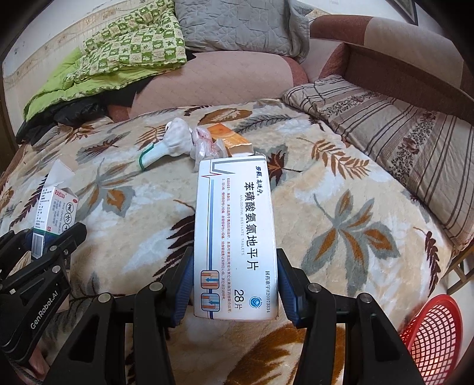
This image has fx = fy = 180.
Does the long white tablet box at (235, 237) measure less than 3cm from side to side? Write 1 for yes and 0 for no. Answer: 0
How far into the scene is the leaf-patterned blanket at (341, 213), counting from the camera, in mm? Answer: 209
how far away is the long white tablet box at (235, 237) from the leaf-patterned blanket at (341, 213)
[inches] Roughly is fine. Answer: 7
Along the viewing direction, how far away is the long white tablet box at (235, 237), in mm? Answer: 104
